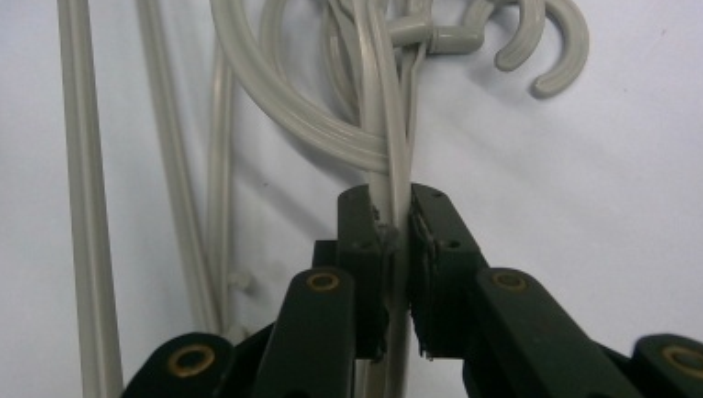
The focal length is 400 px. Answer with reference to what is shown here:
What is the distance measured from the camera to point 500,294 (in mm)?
69

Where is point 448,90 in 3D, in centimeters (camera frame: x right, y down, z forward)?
(4.9, -5.4, 20.0)

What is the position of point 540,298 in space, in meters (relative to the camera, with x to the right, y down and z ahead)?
(0.033, 0.017, 0.068)

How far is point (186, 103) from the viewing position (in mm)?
205

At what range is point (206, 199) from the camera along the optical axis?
7.75 inches

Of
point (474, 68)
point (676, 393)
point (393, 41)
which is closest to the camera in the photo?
point (676, 393)

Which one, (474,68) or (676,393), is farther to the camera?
(474,68)

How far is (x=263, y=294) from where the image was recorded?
18.9cm

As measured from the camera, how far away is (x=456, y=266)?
7.8cm

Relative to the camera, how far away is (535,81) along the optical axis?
0.20 metres

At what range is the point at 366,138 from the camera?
0.12 meters

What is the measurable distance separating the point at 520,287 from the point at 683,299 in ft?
0.55

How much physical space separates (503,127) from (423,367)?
12.2 cm

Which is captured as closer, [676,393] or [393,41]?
[676,393]

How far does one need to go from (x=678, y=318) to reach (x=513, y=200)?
9.1cm

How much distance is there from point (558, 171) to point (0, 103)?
0.29 meters

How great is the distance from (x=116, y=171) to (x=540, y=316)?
0.674ft

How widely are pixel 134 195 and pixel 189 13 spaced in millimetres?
101

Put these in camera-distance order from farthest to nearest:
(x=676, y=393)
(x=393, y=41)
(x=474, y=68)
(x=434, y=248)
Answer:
(x=474, y=68) > (x=393, y=41) > (x=434, y=248) > (x=676, y=393)

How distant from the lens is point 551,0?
7.90 inches

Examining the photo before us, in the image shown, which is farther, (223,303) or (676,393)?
(223,303)

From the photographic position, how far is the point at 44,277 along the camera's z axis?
0.19m

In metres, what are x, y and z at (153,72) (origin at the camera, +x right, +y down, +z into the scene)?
(-0.104, -0.066, 0.208)
